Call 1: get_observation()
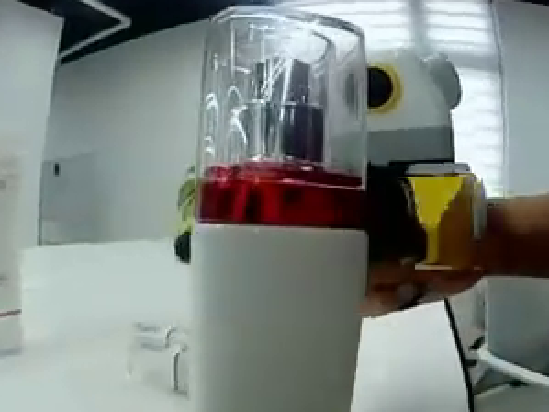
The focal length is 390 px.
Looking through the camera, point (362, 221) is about 9 centimeters away.
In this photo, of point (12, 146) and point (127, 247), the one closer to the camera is point (12, 146).
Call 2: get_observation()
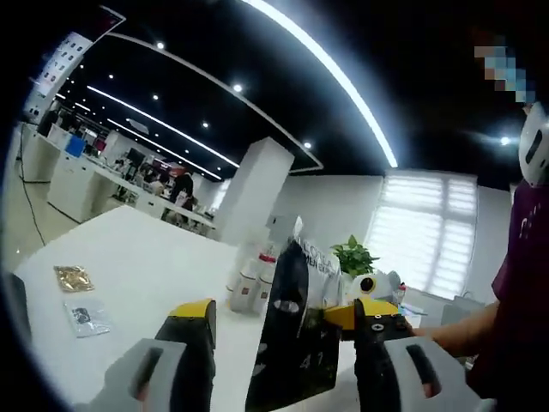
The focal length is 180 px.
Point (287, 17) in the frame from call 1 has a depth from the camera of 8 centimeters.
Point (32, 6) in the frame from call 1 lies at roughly 237 centimeters from the camera.
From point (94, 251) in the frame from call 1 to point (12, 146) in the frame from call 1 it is 84 centimeters.
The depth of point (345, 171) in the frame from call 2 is 315 centimeters.
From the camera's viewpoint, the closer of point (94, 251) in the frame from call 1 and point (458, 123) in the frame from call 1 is point (94, 251) in the frame from call 1.
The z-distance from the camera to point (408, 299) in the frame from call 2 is 169 centimeters.
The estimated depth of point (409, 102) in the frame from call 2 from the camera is 134 centimeters.
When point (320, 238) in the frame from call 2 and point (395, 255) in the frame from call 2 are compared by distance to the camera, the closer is point (395, 255) in the frame from call 2.
